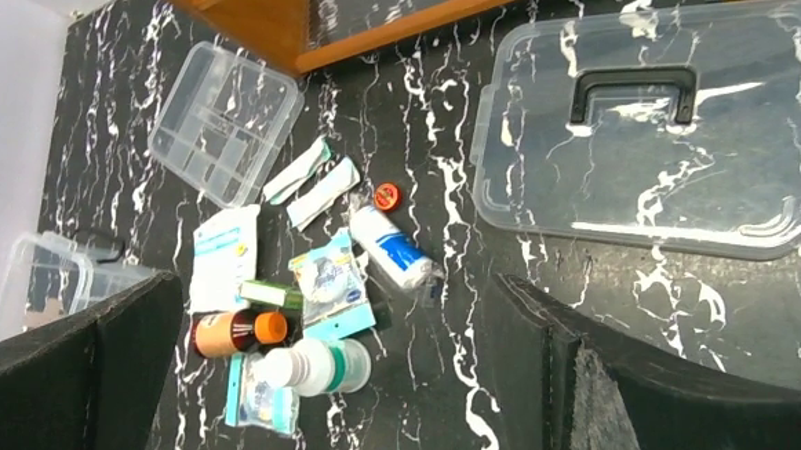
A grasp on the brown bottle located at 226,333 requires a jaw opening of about 4 cm.
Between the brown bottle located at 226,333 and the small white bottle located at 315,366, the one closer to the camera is the small white bottle.
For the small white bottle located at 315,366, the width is 4 cm.
